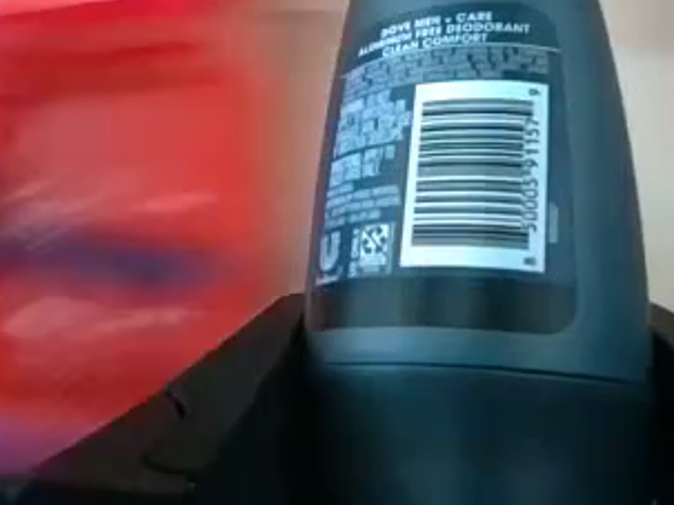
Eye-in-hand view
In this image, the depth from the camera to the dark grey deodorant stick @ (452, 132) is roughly 8.2 cm.
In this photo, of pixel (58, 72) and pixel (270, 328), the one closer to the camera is pixel (270, 328).
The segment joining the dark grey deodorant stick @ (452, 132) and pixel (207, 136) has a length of 15.1 cm.
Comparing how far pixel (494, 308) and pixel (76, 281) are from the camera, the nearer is pixel (494, 308).
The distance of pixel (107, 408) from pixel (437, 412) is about 15.4 cm.
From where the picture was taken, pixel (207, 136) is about 22.2 cm away.
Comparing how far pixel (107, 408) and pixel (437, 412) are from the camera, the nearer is pixel (437, 412).
